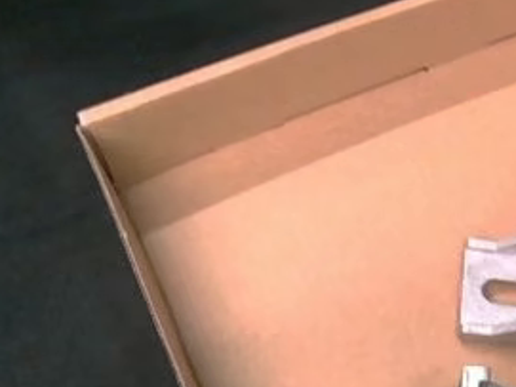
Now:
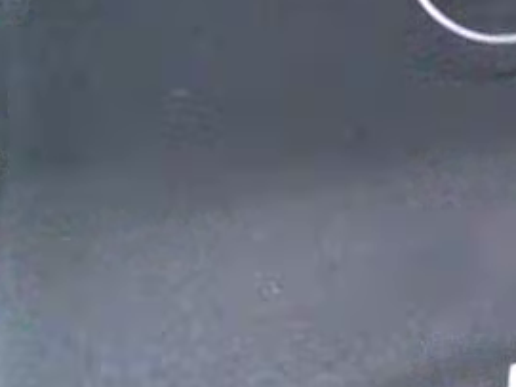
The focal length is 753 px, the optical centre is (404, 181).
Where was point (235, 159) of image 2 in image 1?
out of view
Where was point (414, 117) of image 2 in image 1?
out of view
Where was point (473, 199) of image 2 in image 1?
out of view
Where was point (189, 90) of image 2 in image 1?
out of view
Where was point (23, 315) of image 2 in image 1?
out of view
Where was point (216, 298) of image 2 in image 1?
out of view
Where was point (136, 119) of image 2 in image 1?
out of view
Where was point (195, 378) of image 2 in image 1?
out of view
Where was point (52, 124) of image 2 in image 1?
out of view
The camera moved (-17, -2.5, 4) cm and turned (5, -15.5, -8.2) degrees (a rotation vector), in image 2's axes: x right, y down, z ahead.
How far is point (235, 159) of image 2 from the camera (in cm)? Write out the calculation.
Same point in image 1: out of view, so can't triangulate
Estimated depth ≈ 29.6 cm
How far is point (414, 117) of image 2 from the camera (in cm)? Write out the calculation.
Same point in image 1: out of view, so can't triangulate
Estimated depth ≈ 30.4 cm
